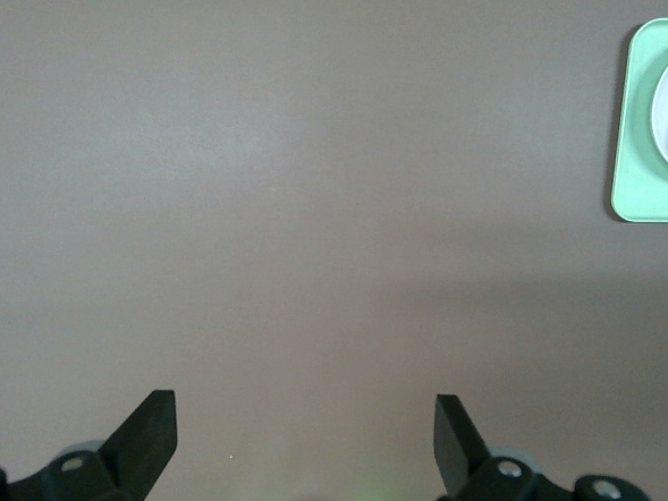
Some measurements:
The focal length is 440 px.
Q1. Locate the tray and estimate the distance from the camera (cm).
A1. (648, 197), 61.3 centimetres

